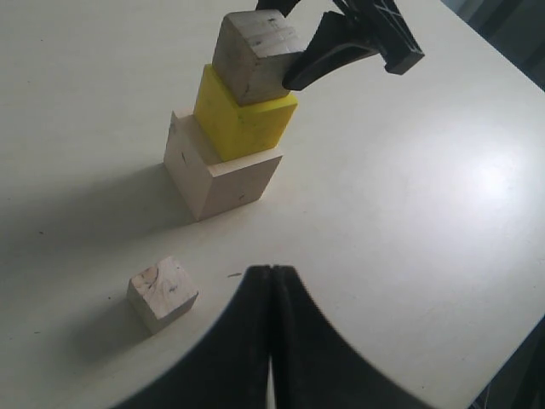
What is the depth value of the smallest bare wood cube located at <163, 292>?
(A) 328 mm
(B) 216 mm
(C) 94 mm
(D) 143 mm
(A)
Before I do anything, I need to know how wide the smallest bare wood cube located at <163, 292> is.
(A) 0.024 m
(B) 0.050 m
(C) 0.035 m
(B)
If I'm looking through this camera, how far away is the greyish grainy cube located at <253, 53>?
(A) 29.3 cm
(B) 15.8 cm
(A)
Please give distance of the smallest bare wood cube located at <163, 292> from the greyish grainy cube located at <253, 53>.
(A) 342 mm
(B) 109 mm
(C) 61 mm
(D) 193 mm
(D)
